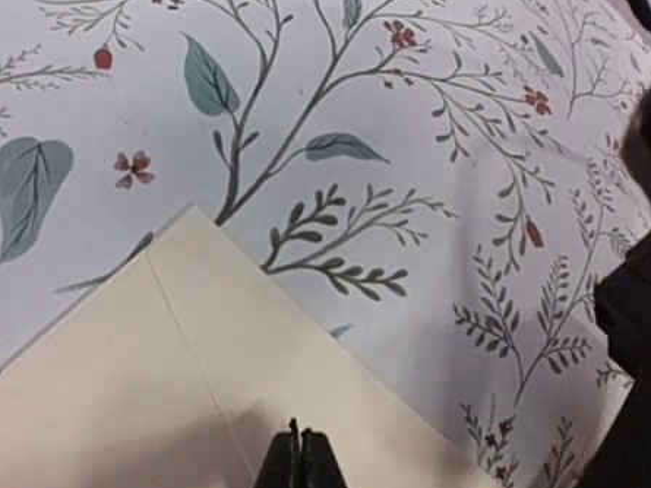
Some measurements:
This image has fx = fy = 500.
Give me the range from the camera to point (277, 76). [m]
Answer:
Roughly 0.148m.
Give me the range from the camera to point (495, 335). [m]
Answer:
Roughly 0.142m.
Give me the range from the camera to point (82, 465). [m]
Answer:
Roughly 0.084m.
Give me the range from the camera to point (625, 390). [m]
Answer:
Roughly 0.158m.
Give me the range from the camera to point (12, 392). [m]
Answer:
Roughly 0.083m.
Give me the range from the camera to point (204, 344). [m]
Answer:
Roughly 0.105m.
